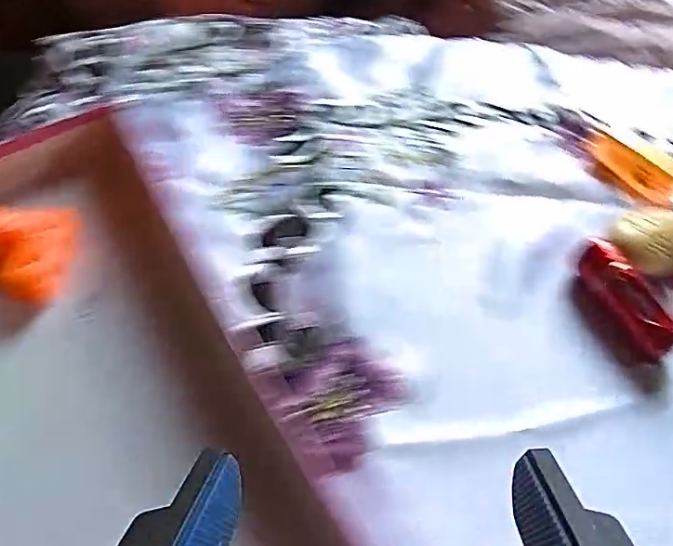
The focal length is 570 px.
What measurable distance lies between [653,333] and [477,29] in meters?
0.492

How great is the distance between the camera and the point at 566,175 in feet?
1.134

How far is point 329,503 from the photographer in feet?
0.552

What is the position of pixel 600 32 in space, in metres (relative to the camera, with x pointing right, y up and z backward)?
(0.301, 0.285, -0.571)

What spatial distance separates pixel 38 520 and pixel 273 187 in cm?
20.8

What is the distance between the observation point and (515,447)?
0.709 feet

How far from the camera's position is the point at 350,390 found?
22.7 cm

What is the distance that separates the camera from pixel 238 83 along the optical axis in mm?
382

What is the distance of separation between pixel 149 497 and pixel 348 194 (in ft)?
0.604

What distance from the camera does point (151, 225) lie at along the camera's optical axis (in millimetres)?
271

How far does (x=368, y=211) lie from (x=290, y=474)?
0.148m

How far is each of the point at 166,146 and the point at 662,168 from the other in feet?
1.040

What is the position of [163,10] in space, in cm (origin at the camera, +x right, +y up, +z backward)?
(-18.8, 28.2, -54.9)

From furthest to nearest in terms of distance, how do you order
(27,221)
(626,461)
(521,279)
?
(521,279) → (27,221) → (626,461)

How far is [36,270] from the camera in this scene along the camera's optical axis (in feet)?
0.766

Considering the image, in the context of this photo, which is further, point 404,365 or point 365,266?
point 365,266

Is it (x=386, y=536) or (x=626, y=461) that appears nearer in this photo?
(x=386, y=536)

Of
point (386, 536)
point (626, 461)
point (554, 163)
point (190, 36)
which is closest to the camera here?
point (386, 536)

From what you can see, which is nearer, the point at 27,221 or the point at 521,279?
the point at 27,221

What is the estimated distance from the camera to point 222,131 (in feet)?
1.127

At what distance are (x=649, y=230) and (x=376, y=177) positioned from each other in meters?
0.157

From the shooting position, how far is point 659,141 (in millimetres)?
399

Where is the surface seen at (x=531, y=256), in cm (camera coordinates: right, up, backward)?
(10.3, 0.9, -29.2)
